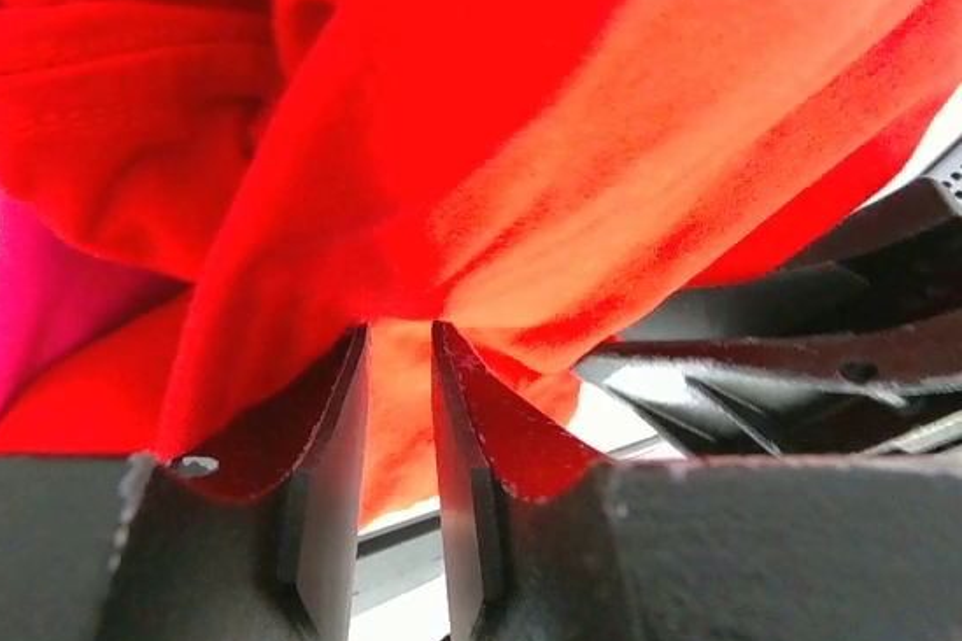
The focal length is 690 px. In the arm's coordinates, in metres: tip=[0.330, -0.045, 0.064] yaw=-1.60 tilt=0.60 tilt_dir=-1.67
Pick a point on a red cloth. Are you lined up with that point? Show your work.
Red cloth: at (601, 63)
Spot straight below the gripper: (397, 332)
Error right in the image ≈ 0.040 m
Error up in the image ≈ 0.056 m
Image right, in the arm's axes = (cos(yaw), sin(yaw)) = (cos(-1.60), sin(-1.60)) = (-0.029, -1.000)
Image up, in the arm's axes = (-sin(yaw), cos(yaw)) = (1.000, -0.029)
Move = error right × image right + error up × image up = 0.040 × (-0.029, -1.000) + 0.056 × (1.000, -0.029) = (0.055, -0.042) m
New position = tip + move = (0.330, -0.045) + (0.055, -0.042) = (0.385, -0.087) m
Length of the move = √(0.055² + (-0.042)²) = 0.069 m
Lined up (within 0.02 m)? 0.069 ≥ 0.02, so no
